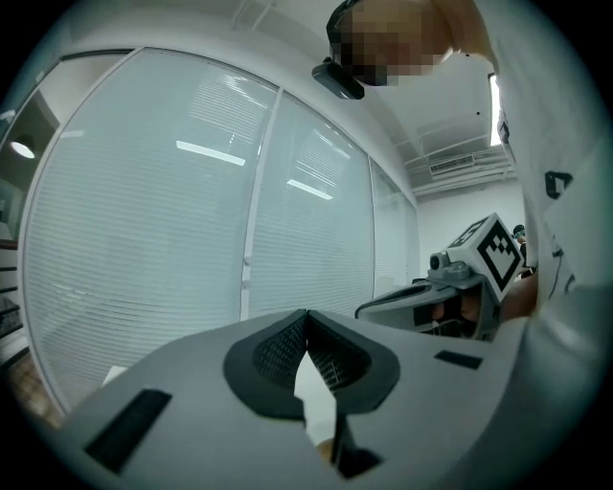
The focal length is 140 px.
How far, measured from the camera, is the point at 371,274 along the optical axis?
1295mm

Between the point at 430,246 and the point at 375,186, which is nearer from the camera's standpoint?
the point at 375,186

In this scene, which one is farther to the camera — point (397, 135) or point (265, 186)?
point (397, 135)

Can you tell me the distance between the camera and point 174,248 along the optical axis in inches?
17.34

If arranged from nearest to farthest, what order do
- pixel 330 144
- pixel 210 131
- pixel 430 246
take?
pixel 210 131 → pixel 330 144 → pixel 430 246

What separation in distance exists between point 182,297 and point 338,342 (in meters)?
0.637

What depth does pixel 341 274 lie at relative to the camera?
1.012 metres

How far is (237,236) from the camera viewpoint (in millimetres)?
600

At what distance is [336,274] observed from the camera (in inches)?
38.53

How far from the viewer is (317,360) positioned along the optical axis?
8.8cm

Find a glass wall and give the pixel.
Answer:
(192, 221)

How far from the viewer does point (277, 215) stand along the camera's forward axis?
0.732m

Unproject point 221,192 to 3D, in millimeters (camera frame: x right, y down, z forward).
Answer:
(-372, -226, 565)

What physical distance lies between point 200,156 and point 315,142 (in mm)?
797

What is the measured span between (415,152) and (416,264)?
2.427m

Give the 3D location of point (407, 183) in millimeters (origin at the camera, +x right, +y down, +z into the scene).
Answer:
(2149, -1297, 2576)

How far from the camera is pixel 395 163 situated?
2.192 meters

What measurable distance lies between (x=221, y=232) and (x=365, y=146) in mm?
1798
